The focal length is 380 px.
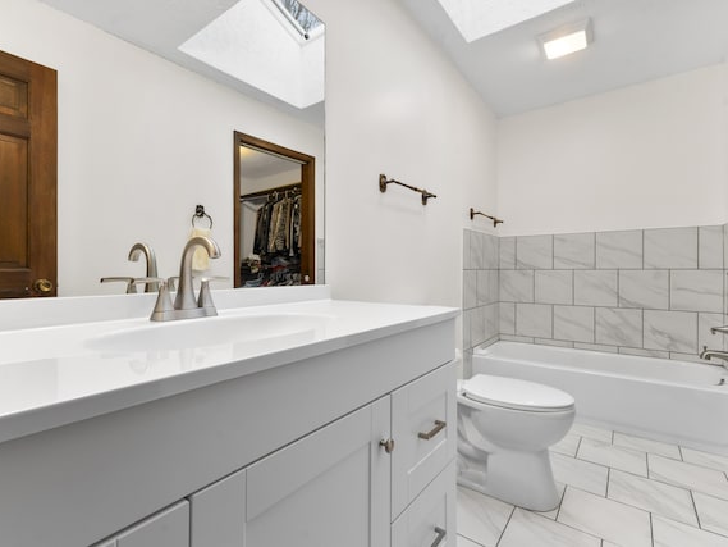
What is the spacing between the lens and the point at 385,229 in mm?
1818

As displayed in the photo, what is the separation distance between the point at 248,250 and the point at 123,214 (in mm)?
382

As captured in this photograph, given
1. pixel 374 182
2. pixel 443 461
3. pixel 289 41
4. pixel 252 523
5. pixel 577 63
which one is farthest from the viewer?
pixel 577 63

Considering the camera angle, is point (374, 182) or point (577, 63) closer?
point (374, 182)

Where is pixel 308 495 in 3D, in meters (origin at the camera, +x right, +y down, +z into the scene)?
(-0.09, 0.37, 0.63)

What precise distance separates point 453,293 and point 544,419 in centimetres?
101

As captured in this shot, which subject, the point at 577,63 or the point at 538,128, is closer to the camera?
the point at 577,63

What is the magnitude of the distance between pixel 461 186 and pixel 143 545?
2.49 m

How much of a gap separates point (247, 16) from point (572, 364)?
9.74ft

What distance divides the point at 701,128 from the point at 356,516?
126 inches

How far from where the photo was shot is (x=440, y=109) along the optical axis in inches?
90.3

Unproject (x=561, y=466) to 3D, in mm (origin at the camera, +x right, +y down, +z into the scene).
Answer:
(982, 963, 1889)

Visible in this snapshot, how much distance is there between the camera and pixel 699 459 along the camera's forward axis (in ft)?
6.49

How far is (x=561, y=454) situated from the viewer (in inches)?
79.6

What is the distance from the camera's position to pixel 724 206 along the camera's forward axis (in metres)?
2.45

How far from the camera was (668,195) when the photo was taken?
2631 mm

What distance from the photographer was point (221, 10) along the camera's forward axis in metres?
1.16

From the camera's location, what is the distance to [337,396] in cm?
69

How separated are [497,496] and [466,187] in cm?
186

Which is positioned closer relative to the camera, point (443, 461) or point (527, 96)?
point (443, 461)

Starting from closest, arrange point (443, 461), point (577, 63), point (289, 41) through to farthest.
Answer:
point (443, 461), point (289, 41), point (577, 63)

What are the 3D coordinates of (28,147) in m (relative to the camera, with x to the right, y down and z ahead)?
(-0.69, -0.26, 0.77)

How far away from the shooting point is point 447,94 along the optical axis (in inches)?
93.5
